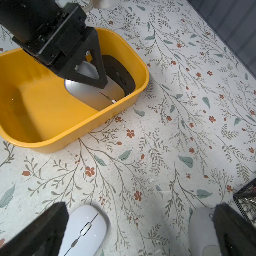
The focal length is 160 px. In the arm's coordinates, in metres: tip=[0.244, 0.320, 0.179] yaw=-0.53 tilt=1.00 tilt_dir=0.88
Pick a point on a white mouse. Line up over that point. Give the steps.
White mouse: pixel (83, 229)
Going straight down, the gripper lands at: (116, 214)
Gap right in the picture: about -0.045 m
Gap up in the picture: about -0.017 m
Picture right, in the arm's axes = (cos(yaw), sin(yaw)) = (cos(-0.53), sin(-0.53)) = (0.863, -0.506)
Picture up, in the arm's axes = (-sin(yaw), cos(yaw)) = (0.506, 0.863)
Move = gap right * picture right + gap up * picture up = -0.045 * (0.863, -0.506) + (-0.017) * (0.506, 0.863) = (-0.047, 0.008) m
New position = tip + move = (0.244, 0.320) + (-0.047, 0.008) = (0.197, 0.328) m
Distance to move = sqrt((-0.047)^2 + 0.008^2) = 0.048 m
Lined up already (within 0.02 m)? 0.048 >= 0.02, so no
